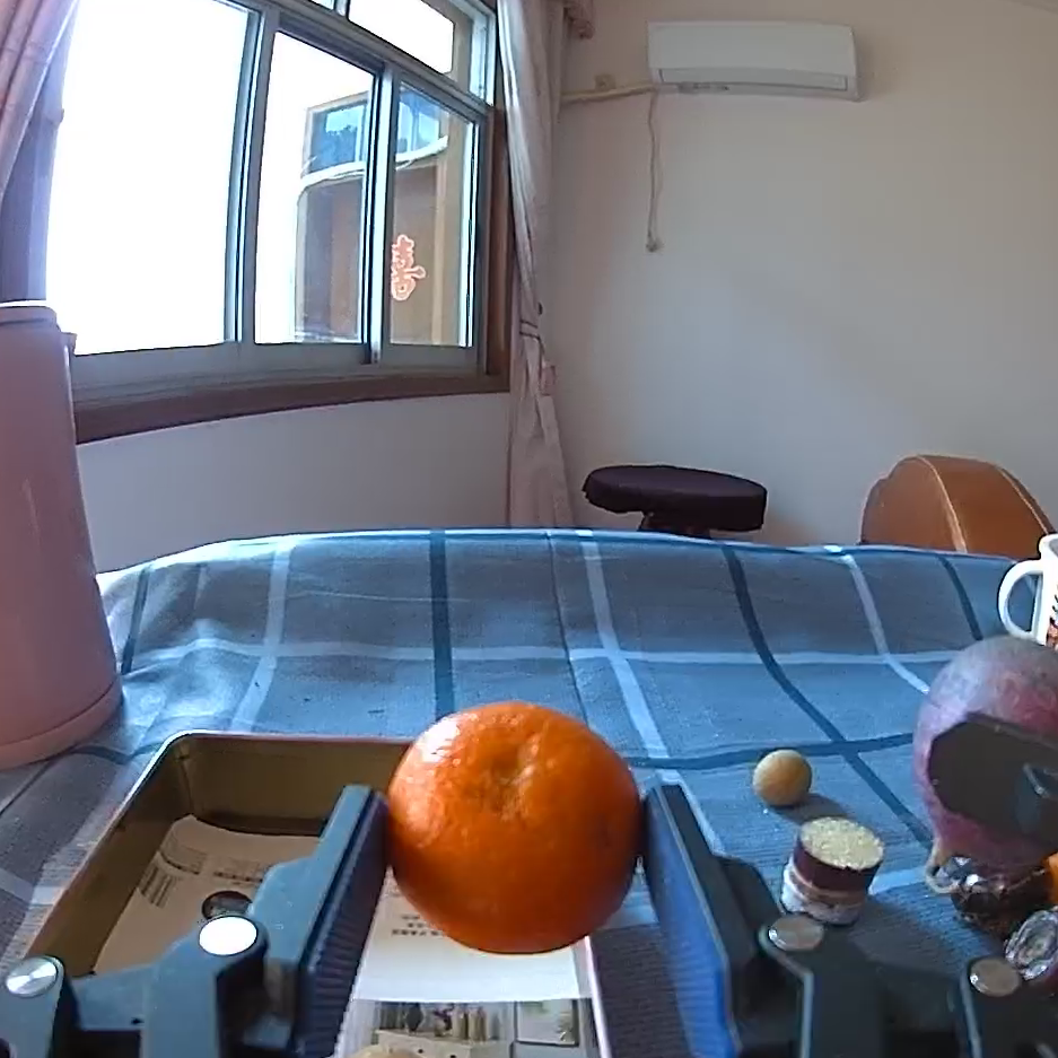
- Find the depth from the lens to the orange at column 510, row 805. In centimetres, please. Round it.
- 11 cm
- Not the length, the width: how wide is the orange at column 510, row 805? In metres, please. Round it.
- 0.04 m
